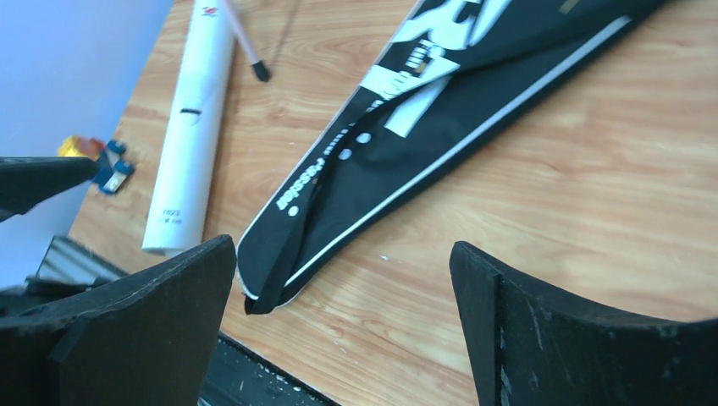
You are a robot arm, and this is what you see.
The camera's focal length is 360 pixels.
(1) How far away does the surface at column 392, row 283 sit from the point where this was shot? [mm] Reply in plain English.
Solution: Looking through the camera, the surface at column 392, row 283 is about 333 mm away.
(2) the depth at the surface at column 621, row 240? [mm] Reply in plain English.
Solution: In camera coordinates, the surface at column 621, row 240 has a depth of 260 mm.
(3) does the surface at column 460, row 222 sit further than 700 mm away from the lens
(Y/N)
Solution: N.
(4) Please report how much more distance separates the camera from the surface at column 405, row 272 than from the surface at column 218, row 291. [mm] Reply in plain English.
Solution: Seen from the camera, the surface at column 405, row 272 lies further off than the surface at column 218, row 291 by about 200 mm.
